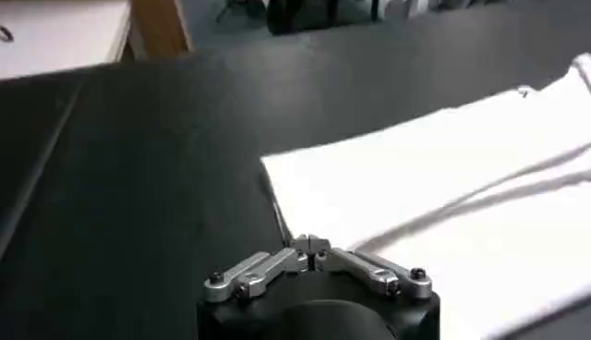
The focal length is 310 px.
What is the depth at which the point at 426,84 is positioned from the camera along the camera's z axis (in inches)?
16.64

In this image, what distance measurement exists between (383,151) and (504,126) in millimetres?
142

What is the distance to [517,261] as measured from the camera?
0.716 ft

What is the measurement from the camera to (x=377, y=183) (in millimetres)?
280

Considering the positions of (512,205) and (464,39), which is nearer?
(512,205)

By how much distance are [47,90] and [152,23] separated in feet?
2.04

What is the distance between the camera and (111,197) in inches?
12.16

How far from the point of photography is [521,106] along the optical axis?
35.5cm

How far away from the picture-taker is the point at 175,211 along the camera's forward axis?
0.29m

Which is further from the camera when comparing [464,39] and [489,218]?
[464,39]

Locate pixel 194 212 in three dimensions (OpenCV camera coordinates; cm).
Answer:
(-9.4, 4.0, 29.0)

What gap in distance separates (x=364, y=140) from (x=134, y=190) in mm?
249

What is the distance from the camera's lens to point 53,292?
0.24 metres

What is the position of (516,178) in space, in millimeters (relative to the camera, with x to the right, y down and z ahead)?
(201, 8, 272)

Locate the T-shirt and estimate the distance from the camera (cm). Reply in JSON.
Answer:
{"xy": [443, 175], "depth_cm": 27.9}

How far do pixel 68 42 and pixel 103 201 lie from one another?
0.55 meters

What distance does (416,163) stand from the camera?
0.29 meters

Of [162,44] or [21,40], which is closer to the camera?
[21,40]
